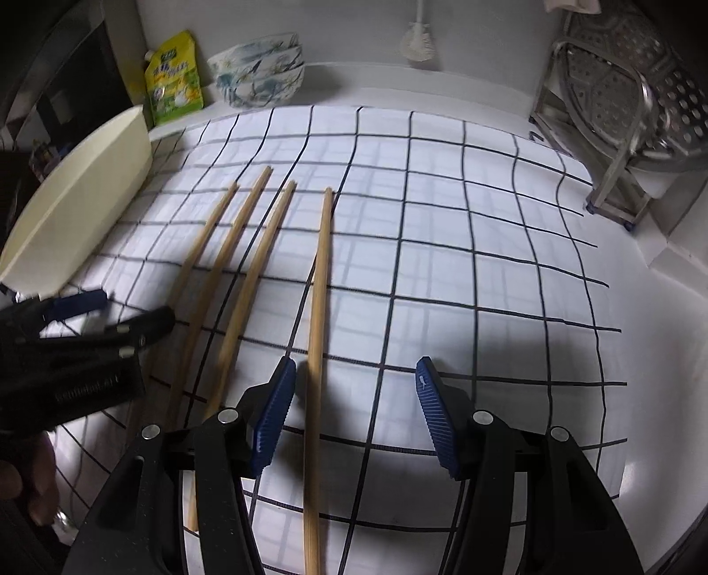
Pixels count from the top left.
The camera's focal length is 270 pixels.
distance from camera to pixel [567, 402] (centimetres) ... 10.9
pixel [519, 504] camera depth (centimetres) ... 8.7
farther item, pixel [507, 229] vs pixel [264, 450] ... pixel [507, 229]
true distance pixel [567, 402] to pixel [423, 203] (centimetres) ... 15.9
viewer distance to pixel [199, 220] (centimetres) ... 18.0
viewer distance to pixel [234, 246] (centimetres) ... 16.5
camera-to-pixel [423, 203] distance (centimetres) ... 17.9
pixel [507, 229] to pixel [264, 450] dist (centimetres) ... 19.1
